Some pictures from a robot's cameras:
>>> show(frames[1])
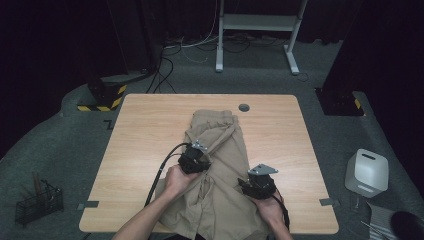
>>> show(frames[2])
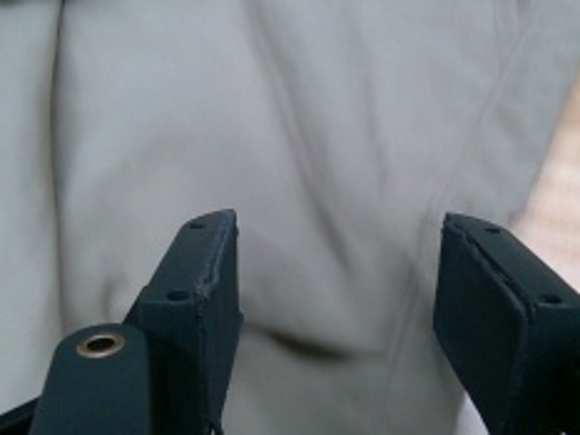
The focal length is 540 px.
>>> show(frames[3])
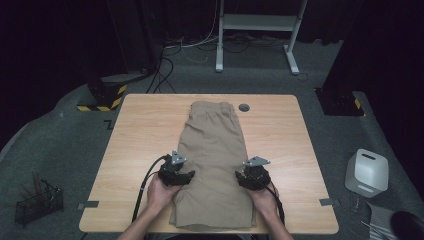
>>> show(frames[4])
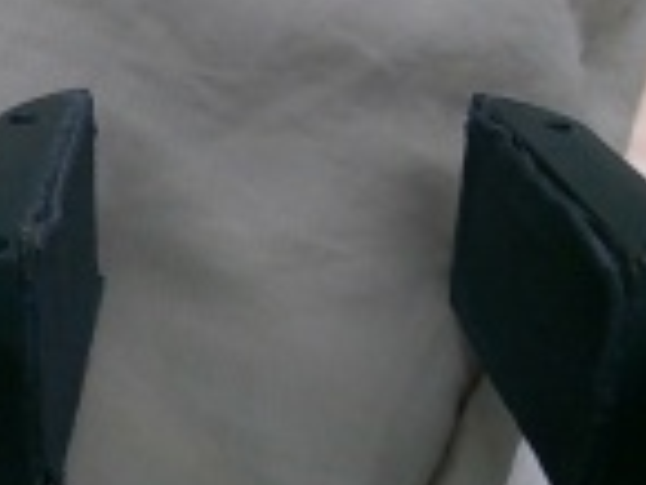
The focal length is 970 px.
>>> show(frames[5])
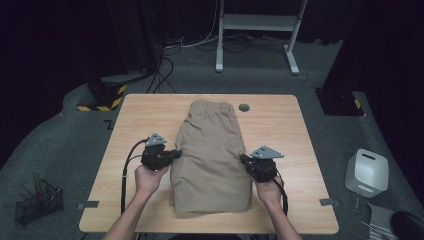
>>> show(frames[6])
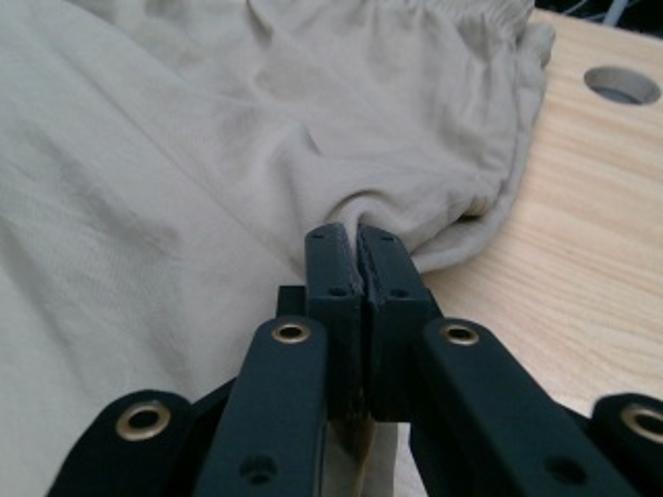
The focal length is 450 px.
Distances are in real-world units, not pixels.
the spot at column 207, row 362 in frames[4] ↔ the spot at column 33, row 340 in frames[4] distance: 1 in.
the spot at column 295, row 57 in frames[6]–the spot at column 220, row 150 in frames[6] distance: 5 in.
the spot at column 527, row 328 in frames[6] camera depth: 8 in.
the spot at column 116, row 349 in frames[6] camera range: 5 in.
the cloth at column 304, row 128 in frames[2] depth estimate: 5 in.
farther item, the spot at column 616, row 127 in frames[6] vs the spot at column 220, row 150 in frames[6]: The spot at column 616, row 127 in frames[6].
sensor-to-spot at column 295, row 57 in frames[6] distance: 11 in.
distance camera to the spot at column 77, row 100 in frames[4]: 4 in.
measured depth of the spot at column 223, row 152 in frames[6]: 7 in.
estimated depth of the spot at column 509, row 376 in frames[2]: 3 in.
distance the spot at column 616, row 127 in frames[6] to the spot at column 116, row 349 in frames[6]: 12 in.
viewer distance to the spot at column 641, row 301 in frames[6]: 8 in.
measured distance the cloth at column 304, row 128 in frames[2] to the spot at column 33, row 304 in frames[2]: 3 in.
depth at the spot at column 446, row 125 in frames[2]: 5 in.
